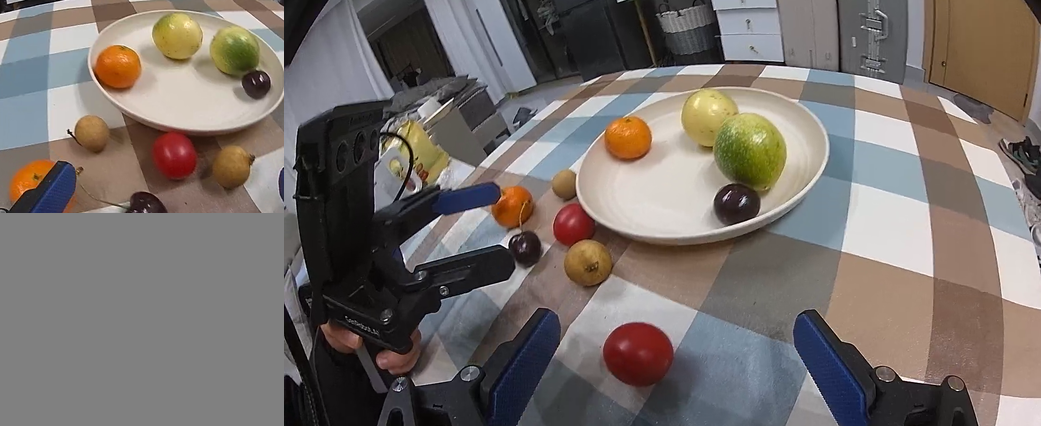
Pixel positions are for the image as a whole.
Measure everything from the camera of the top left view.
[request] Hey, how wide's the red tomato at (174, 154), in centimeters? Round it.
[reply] 3 cm.
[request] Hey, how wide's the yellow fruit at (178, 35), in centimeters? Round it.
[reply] 6 cm.
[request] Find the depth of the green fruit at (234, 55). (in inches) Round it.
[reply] 10 in.
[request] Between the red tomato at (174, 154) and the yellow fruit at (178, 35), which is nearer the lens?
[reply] The red tomato.
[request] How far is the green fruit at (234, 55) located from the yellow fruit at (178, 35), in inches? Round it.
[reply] 3 in.
